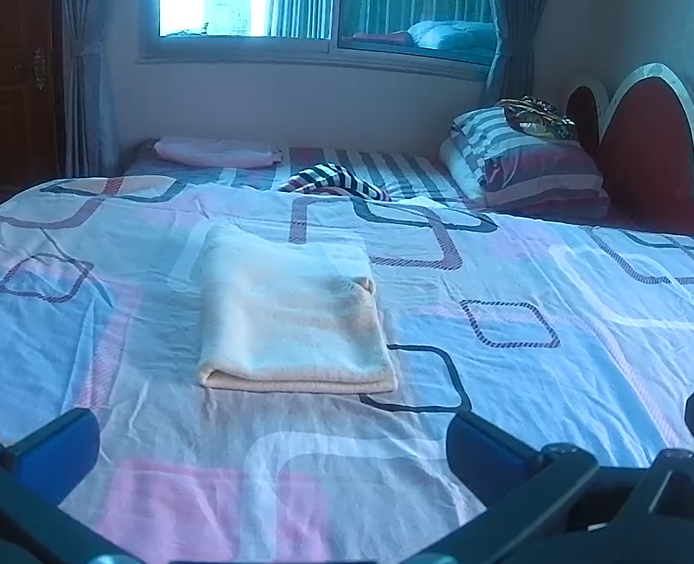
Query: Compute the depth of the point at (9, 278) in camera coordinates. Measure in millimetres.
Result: 539 mm
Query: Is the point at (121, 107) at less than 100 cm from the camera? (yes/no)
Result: no
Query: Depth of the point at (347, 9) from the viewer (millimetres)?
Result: 2211 mm
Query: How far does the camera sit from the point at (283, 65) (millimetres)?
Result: 2196 mm
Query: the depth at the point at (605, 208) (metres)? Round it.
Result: 1.80 m
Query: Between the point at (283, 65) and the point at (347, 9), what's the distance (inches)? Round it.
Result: 16 in
